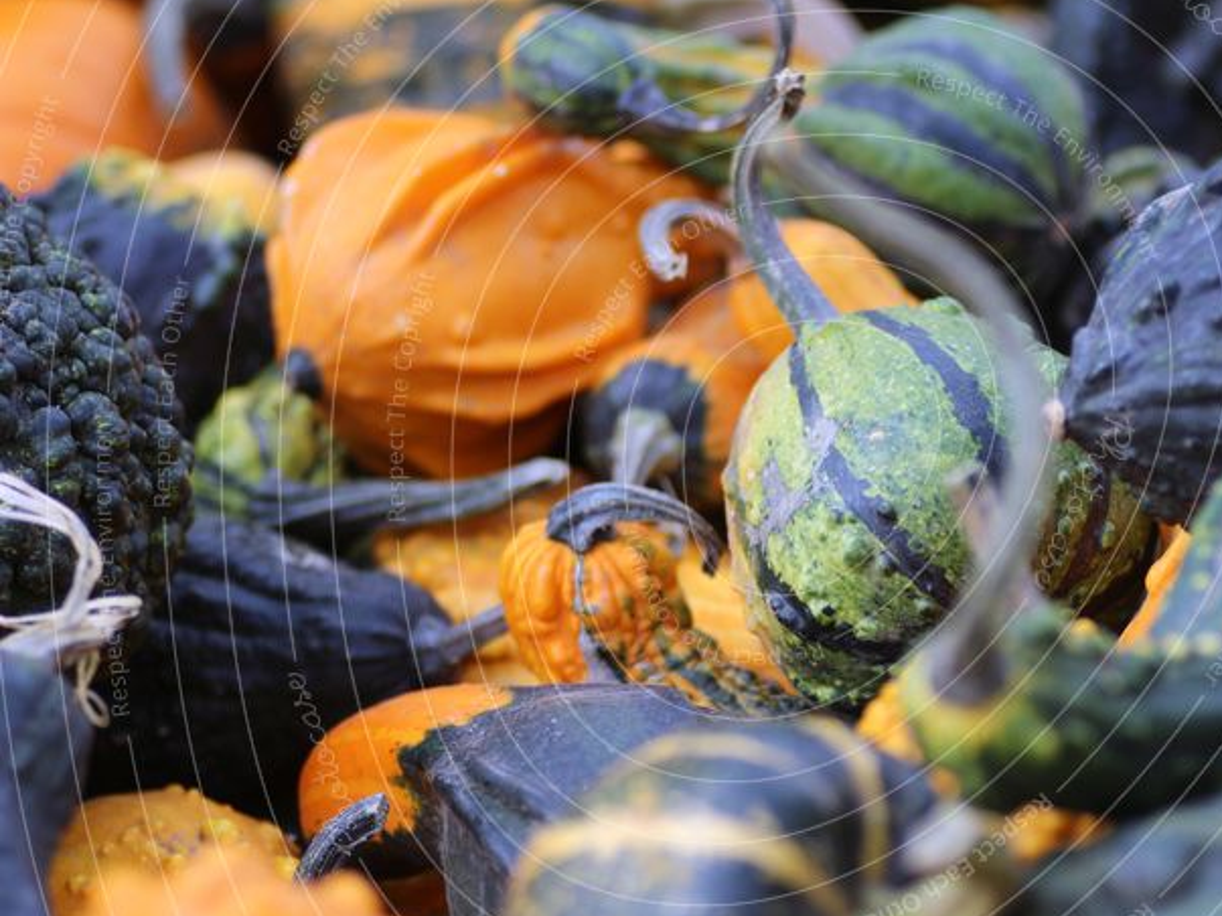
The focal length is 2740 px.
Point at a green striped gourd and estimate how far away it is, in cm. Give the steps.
Position in the image: (882, 469)
Opposite edges: (742, 146), (949, 608)
Size in the image = √((949 − 742)² + (608 − 146)²) = 506 px
True size ≈ 10.6 cm
Depth = focal length × true size ÷ size in the image = 2740 × 10.6 ÷ 506 = 57.4 cm
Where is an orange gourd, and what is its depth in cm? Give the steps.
Position in the image: (456, 280)
Opposite edges: (286, 349), (688, 183)
Size in the image = √((688 − 286)² + (349 − 183)²) = 435 px
True size ≈ 10.9 cm
Depth = focal length × true size ÷ size in the image = 2740 × 10.9 ÷ 435 = 68.7 cm
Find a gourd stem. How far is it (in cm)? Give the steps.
Position in the image: (394, 499)
Opposite edges: (248, 515), (568, 475)
Size in the image = √((568 − 248)² + (515 − 475)²) = 322 px
True size ≈ 7.9 cm
Depth = focal length × true size ÷ size in the image = 2740 × 7.9 ÷ 322 = 67.2 cm
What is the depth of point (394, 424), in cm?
68.8
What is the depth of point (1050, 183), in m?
0.691
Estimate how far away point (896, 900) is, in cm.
47.5
